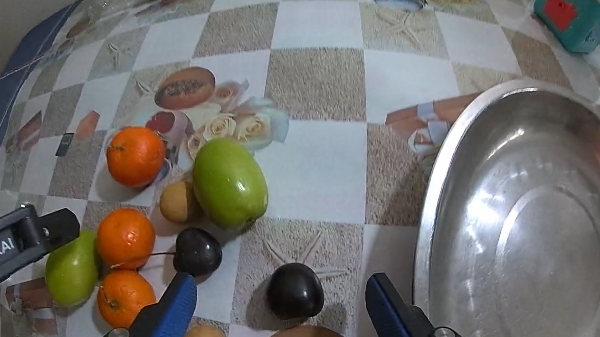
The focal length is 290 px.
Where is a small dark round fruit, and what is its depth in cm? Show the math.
Location: (294, 291)
Edges: (267, 294), (322, 287)
Apparent size = sqrt((322 - 267)**2 + (294 - 287)**2) = 55 px
Actual size ~ 2.5 cm
Distance from the camera = focal length * actual size / apparent size = 290 * 2.5 / 55 = 13.2 cm
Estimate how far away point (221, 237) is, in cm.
16.0
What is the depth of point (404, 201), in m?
0.15
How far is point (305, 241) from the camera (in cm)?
15.1
